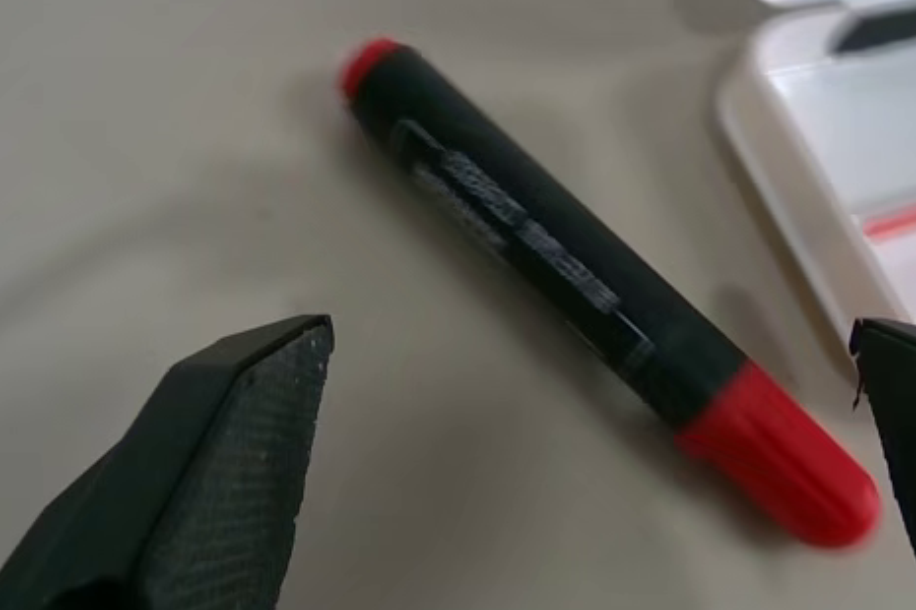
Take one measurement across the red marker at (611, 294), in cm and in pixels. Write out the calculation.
Actual span ~ 1.7 cm
Edges: (577, 331), (643, 260)
Span in the image = sqrt((643 - 577)**2 + (331 - 260)**2) = 97 px
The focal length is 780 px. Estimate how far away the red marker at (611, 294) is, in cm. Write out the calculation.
Depth = focal length * actual span / span in the image = 780 * 1.7 / 97 = 13.7 cm
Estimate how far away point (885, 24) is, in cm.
17.7
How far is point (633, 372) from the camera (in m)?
0.14
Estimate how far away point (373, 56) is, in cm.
14.8
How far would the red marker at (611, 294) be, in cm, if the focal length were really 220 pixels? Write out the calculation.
Depth = focal length * actual span / span in the image = 220 * 1.7 / 97 = 3.9 cm
